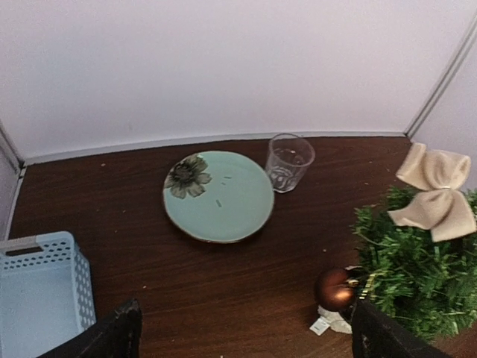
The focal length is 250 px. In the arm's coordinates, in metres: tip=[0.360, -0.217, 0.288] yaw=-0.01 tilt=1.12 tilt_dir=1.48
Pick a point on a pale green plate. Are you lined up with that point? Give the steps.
Pale green plate: at (219, 195)
Where the gripper would land if lowered vertically: (212, 347)
Error right in the image ≈ -0.007 m (measured in the arm's xy plane; from this camera angle, the point appears right of the landing spot)
Error up in the image ≈ 0.258 m
Image right, in the arm's axes = (cos(yaw), sin(yaw)) = (cos(-0.01), sin(-0.01)) = (1.000, -0.010)
Image up, in the arm's axes = (-sin(yaw), cos(yaw)) = (0.010, 1.000)
Move = error right * image right + error up * image up = -0.007 * (1.000, -0.010) + 0.258 * (0.010, 1.000) = (-0.004, 0.258) m
Target = tip + move = (0.360, -0.217) + (-0.004, 0.258) = (0.356, 0.041) m
Length of the move = sqrt((-0.004)^2 + 0.258^2) = 0.258 m
Lined up (within 0.02 m)? 0.258 >= 0.02, so no
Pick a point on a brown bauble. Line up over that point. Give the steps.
Brown bauble: at (336, 289)
Where the gripper would land if lowered vertically: (212, 347)
Error right in the image ≈ 0.111 m
Error up in the image ≈ 0.047 m
Image right, in the arm's axes = (cos(yaw), sin(yaw)) = (cos(-0.01), sin(-0.01)) = (1.000, -0.010)
Image up, in the arm's axes = (-sin(yaw), cos(yaw)) = (0.010, 1.000)
Move = error right * image right + error up * image up = 0.111 * (1.000, -0.010) + 0.047 * (0.010, 1.000) = (0.111, 0.046) m
Target = tip + move = (0.360, -0.217) + (0.111, 0.046) = (0.471, -0.171) m
Length of the move = sqrt(0.111^2 + 0.046^2) = 0.120 m
Lined up to begin with (within 0.02 m)? 0.120 >= 0.02, so no
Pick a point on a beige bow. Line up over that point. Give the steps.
Beige bow: at (436, 195)
Where the gripper would land if lowered vertically: (212, 347)
Error right in the image ≈ 0.177 m
Error up in the image ≈ 0.095 m
Image right, in the arm's axes = (cos(yaw), sin(yaw)) = (cos(-0.01), sin(-0.01)) = (1.000, -0.010)
Image up, in the arm's axes = (-sin(yaw), cos(yaw)) = (0.010, 1.000)
Move = error right * image right + error up * image up = 0.177 * (1.000, -0.010) + 0.095 * (0.010, 1.000) = (0.178, 0.093) m
Target = tip + move = (0.360, -0.217) + (0.178, 0.093) = (0.538, -0.124) m
Length of the move = sqrt(0.178^2 + 0.093^2) = 0.201 m
Lined up to begin with (within 0.02 m)? 0.201 >= 0.02, so no
